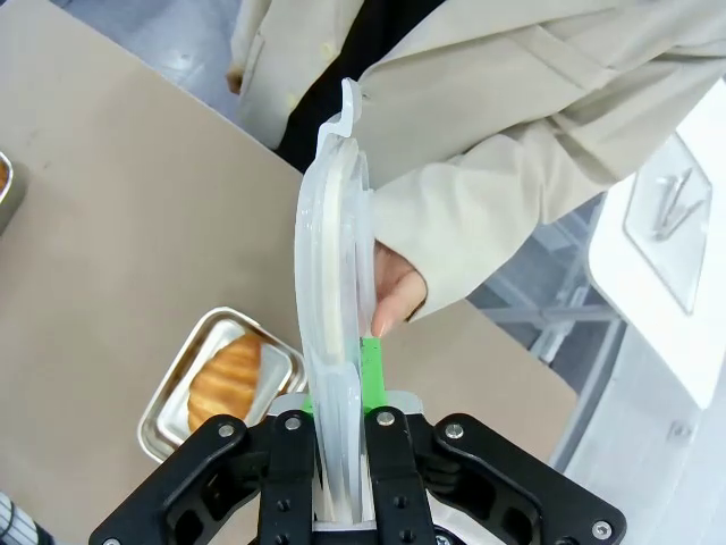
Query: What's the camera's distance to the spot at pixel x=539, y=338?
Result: approx. 1615 millimetres
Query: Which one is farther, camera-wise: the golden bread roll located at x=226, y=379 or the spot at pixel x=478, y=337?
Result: the spot at pixel x=478, y=337
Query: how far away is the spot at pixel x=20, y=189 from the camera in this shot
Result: approx. 394 millimetres
